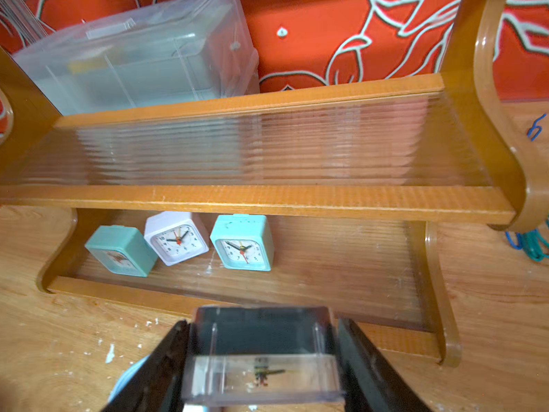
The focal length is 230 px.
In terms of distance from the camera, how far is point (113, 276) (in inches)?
13.03

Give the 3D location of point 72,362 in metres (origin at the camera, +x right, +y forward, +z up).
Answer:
(-0.244, 0.273, -0.176)

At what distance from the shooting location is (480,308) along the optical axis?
244 millimetres

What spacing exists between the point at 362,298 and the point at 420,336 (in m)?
0.059

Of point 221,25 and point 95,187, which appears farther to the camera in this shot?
point 221,25

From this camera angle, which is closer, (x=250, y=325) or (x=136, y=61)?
(x=250, y=325)

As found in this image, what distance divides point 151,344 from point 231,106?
0.274m

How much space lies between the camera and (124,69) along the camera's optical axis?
1.031 feet

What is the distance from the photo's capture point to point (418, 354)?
20.9cm

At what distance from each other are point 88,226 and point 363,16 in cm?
56.9

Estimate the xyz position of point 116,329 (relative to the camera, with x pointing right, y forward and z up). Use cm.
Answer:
(-20.2, 29.0, -14.6)

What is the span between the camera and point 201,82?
0.310m

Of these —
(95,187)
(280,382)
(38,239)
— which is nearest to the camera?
(280,382)

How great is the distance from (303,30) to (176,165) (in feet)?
1.242

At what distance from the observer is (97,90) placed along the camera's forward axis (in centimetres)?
34.0

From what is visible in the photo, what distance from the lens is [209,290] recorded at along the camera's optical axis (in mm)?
298

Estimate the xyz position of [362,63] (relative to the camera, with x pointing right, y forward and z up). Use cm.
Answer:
(17.0, 45.2, 25.8)

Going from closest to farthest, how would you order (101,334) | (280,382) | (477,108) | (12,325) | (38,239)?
1. (280,382)
2. (477,108)
3. (101,334)
4. (12,325)
5. (38,239)

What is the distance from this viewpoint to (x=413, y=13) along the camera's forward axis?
383mm

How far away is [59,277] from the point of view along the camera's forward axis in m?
0.325

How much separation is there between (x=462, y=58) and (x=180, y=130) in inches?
10.01

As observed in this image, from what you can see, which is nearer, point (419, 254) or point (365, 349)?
point (365, 349)

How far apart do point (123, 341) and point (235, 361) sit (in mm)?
284
